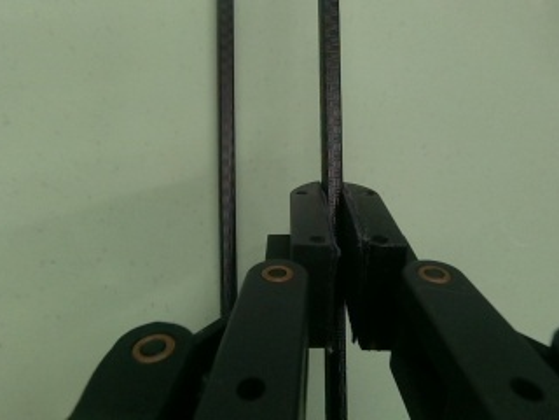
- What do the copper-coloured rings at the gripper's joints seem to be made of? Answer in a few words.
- Brass or copper-coloured metal
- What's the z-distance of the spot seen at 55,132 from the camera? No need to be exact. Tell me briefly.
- Maybe 111 mm.
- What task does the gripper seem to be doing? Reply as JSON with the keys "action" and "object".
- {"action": "grasping", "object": "thin dark stick"}
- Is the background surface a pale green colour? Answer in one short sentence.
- Yes, the background surface is pale green.
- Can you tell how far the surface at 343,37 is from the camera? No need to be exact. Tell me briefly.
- 156 mm from the camera.
